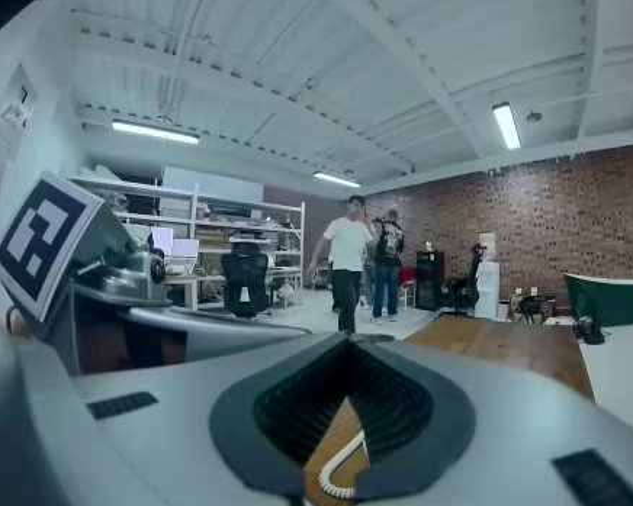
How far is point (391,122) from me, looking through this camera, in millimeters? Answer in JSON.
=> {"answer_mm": 2604}
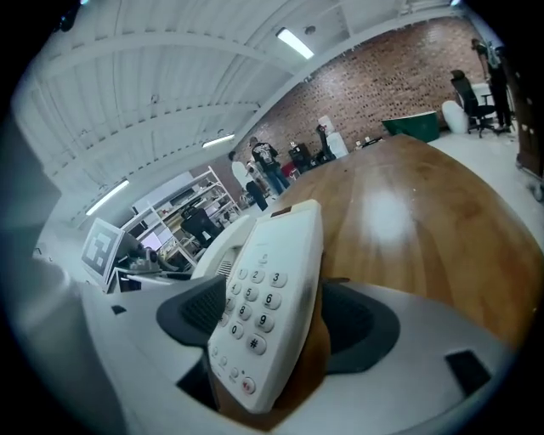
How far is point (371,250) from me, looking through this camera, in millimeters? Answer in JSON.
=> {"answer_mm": 127}
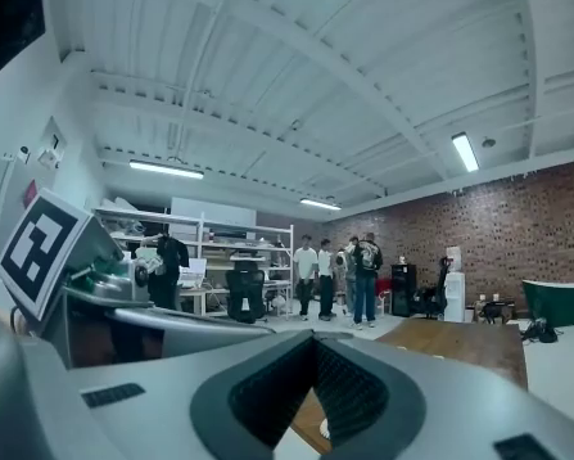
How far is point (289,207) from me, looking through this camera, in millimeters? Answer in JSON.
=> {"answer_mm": 5007}
